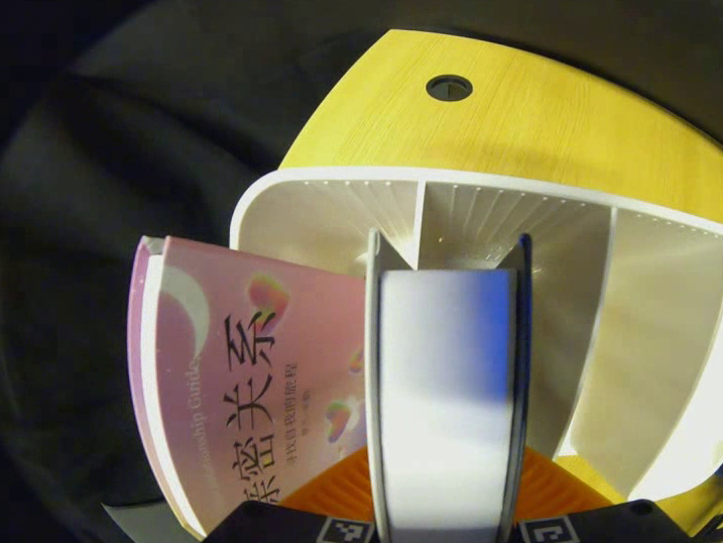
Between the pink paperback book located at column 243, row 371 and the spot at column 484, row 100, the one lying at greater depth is the spot at column 484, row 100.
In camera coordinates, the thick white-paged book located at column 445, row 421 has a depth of 64 millimeters.
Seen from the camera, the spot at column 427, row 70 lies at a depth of 292 millimeters.
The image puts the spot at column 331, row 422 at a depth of 166 millimeters.
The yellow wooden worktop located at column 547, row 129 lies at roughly 264 millimeters from the camera.
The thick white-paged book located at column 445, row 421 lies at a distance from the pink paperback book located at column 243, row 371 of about 82 millimeters.
